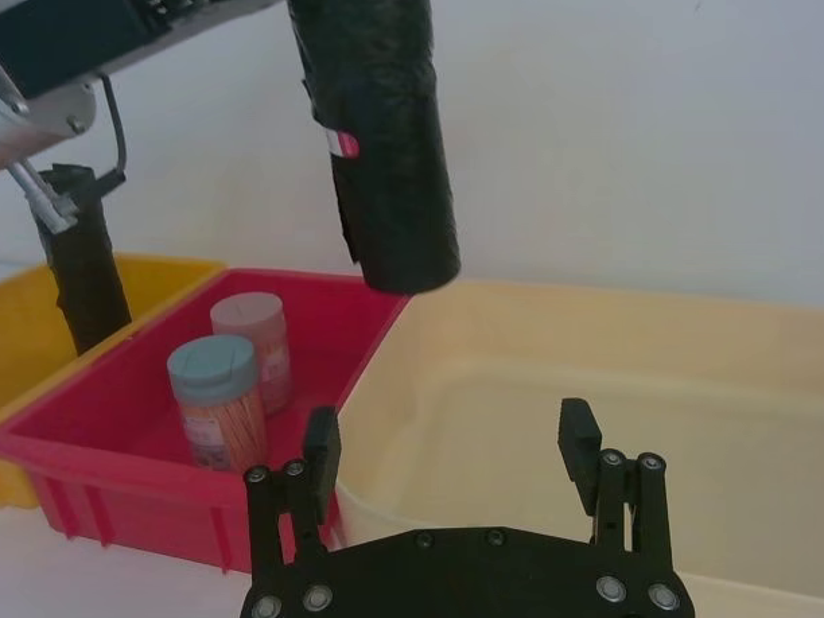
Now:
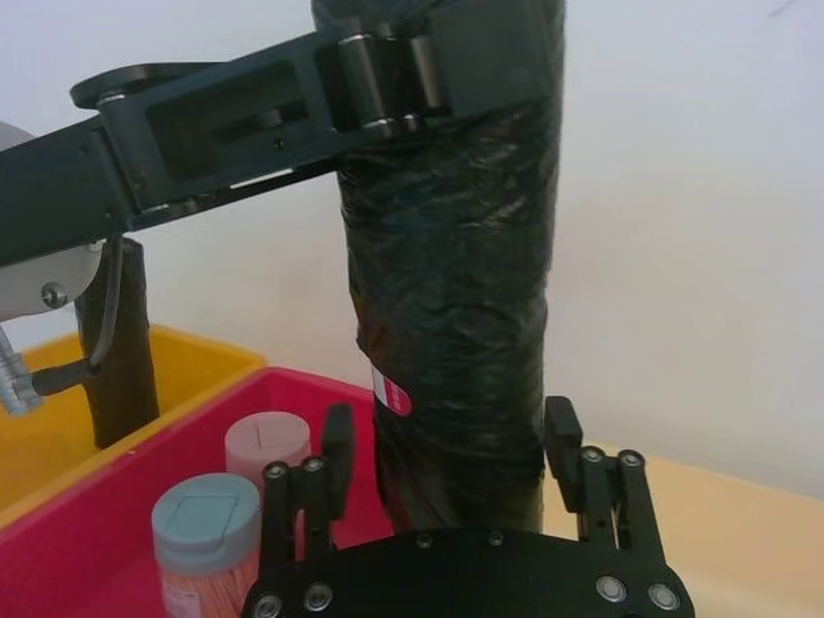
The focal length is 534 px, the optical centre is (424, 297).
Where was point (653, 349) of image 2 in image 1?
[557, 209]
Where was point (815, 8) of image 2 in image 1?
out of view
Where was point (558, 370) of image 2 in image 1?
[482, 241]
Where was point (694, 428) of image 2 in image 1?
[595, 271]
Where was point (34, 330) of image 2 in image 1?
out of view
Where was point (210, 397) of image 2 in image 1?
[185, 295]
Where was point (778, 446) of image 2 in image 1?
[660, 274]
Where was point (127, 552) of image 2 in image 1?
[140, 423]
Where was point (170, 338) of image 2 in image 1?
[130, 259]
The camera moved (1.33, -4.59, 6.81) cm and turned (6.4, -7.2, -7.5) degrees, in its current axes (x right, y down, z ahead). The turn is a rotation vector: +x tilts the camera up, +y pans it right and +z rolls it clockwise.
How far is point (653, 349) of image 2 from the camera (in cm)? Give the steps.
Same point in image 1: (557, 209)
Lens distortion: small
With the camera's turn undone = (557, 209) rotated by (-6.4, 7.2, 7.5) degrees = (636, 290)
Disparity in y = 290 - 349 = -59 px
Pixels from centre = 290 - 297 = -7 px
Depth = (focal length * move down - pixels from centre * move ahead) / disparity = (534 * (-4.59) - (-7) * 6.81) / (-59) = (-2451.06 - (-47.67)) / (-59) = -2403.39 / (-59) = 40.7 cm
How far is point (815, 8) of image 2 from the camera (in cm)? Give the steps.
Same point in image 1: out of view, so can't triangulate
Depth: about 31.5 cm
